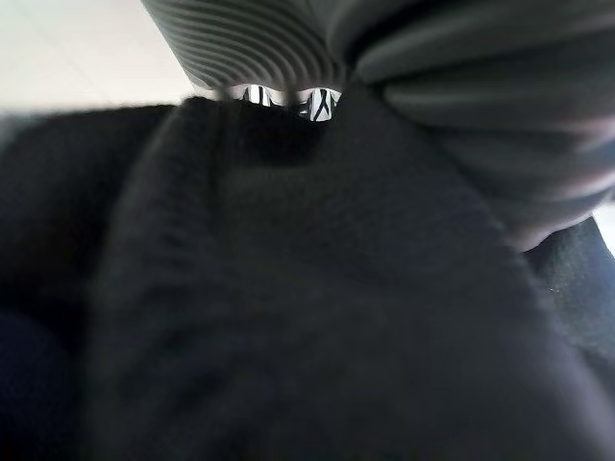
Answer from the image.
Estimate the true distance between the spot at pixel (466,41) and the spot at pixel (201,158). [inches] A rough figure will do. -> 2 inches.
How far does the camera sit from the spot at pixel (267,37) in inches? A rough figure will do. -> 3 inches.
How far off is the spot at pixel (535,83) from whoever took this picture in inches? A rough figure will do. -> 2 inches.
What's the distance from my viewpoint to the spot at pixel (466,41) in inches? A rough figure will do. -> 2 inches.
How far back from the lens is the spot at pixel (546,86) in inches? A rough figure will do. -> 2 inches.
